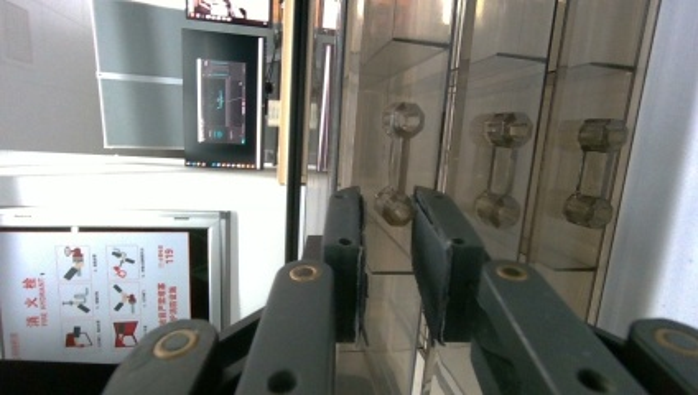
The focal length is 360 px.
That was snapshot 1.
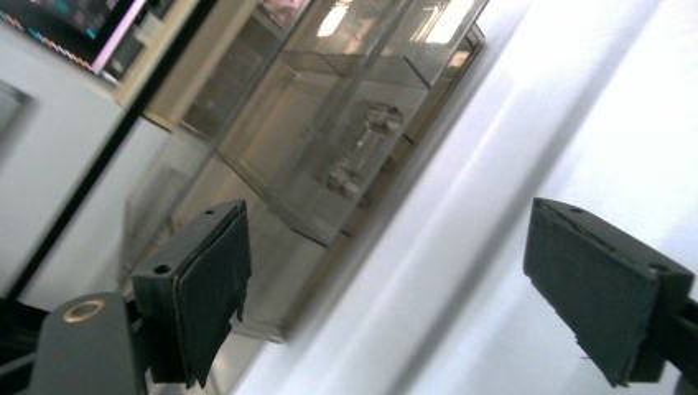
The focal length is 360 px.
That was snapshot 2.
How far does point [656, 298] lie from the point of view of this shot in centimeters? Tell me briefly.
From the lens, point [656, 298] is about 6 cm away.
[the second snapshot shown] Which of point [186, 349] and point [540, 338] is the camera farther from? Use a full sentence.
Seen from the camera, of point [186, 349] and point [540, 338] the further one is point [540, 338].
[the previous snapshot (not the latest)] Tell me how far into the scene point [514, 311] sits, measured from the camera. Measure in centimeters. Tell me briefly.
The z-distance from the camera to point [514, 311] is 6 cm.
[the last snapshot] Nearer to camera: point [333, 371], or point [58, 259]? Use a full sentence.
When point [333, 371] and point [58, 259] are compared by distance to the camera, the closer is point [333, 371].
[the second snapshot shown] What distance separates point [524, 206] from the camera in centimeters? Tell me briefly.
Looking through the camera, point [524, 206] is about 16 cm away.
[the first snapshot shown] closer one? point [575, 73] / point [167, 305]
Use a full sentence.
Looking at point [575, 73] and point [167, 305], the camera sits closer to point [575, 73].
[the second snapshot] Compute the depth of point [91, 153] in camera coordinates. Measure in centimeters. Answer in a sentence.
The distance from the camera to point [91, 153] comes out to 110 cm.
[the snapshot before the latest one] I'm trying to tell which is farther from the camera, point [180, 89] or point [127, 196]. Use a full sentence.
Between point [180, 89] and point [127, 196], the one lying at greater depth is point [180, 89].
